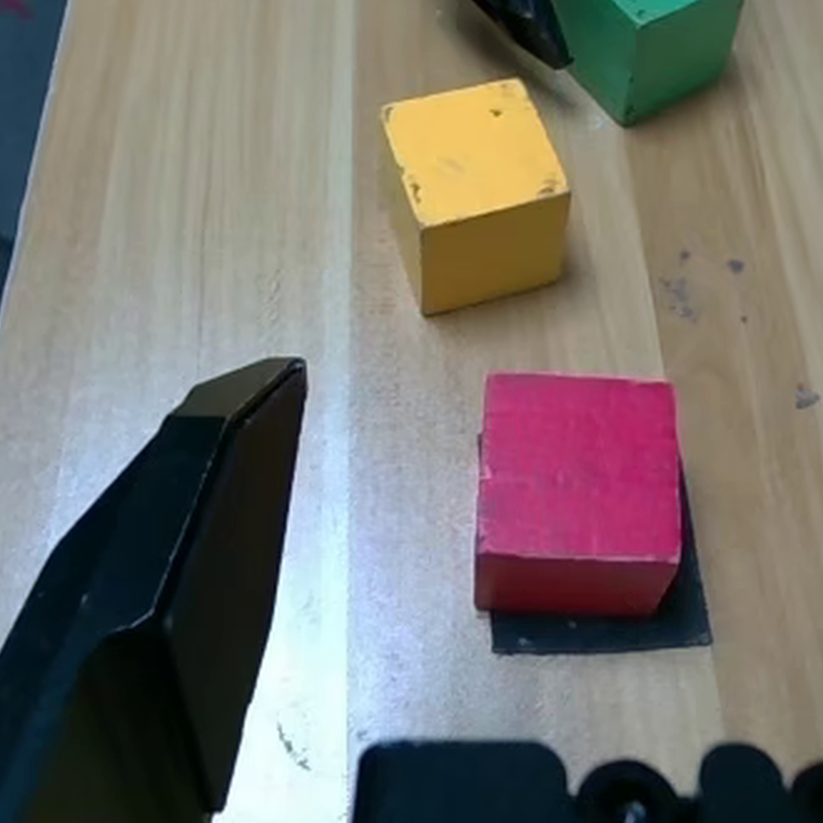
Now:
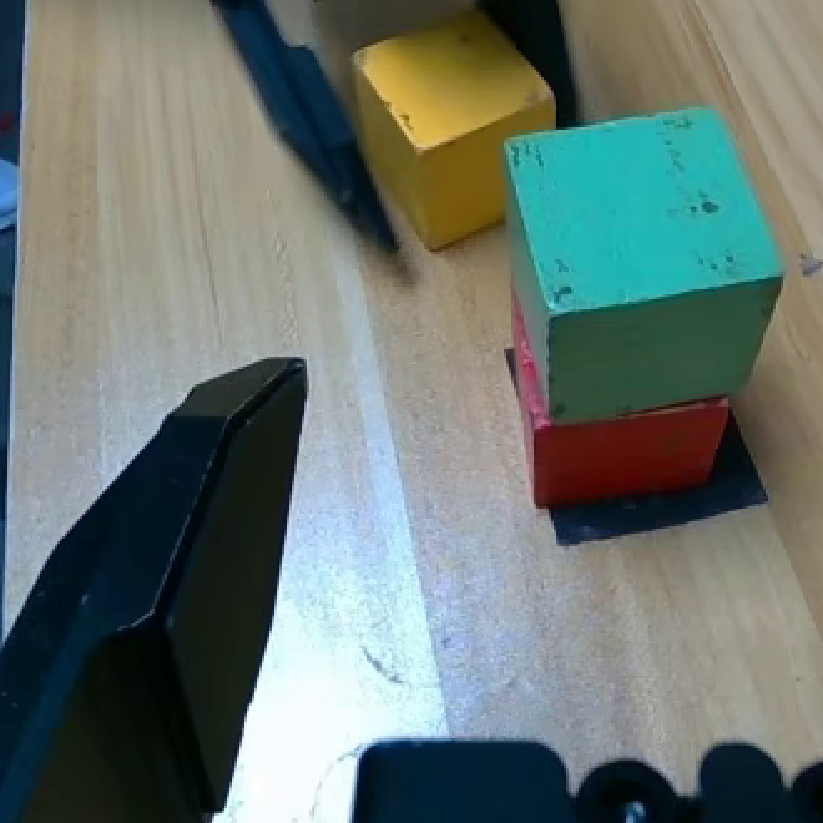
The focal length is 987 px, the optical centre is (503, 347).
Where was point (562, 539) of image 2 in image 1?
[497, 648]
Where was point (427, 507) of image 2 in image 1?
[369, 589]
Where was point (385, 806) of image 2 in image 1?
on the gripper
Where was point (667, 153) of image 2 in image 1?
moved
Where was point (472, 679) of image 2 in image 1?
hidden
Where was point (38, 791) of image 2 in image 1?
on the gripper
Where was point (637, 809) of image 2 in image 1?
on the gripper
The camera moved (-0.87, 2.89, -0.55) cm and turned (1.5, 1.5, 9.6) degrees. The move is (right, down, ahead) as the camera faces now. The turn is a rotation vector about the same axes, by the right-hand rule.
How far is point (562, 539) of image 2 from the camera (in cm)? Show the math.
In image 1: (497, 648)
Lens distortion: small
Without the rotation = (497, 648) rotated by (-1.5, -1.5, -9.6) degrees = (524, 675)
Parallax in y = 675 - 539 = 136 px
Pixels from centre = 675 - 347 = 328 px
Depth = (focal length * move down - pixels from centre * move ahead) / parallax = (987 * 2.89 - 328 * (-0.55)) / 136 = (2852.43 - (-180.4)) / 136 = 3032.83 / 136 = 22.3 cm
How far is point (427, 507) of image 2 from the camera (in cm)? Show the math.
In image 1: (369, 589)
Lens distortion: small
Without the rotation = (369, 589) rotated by (-1.5, -1.5, -9.6) degrees = (387, 639)
Parallax in y = 639 - 507 = 132 px
Pixels from centre = 639 - 347 = 292 px
Depth = (focal length * move down - pixels from centre * move ahead) / parallax = (987 * 2.89 - 292 * (-0.55)) / 132 = (2852.43 - (-160.6)) / 132 = 3013.03 / 132 = 22.8 cm
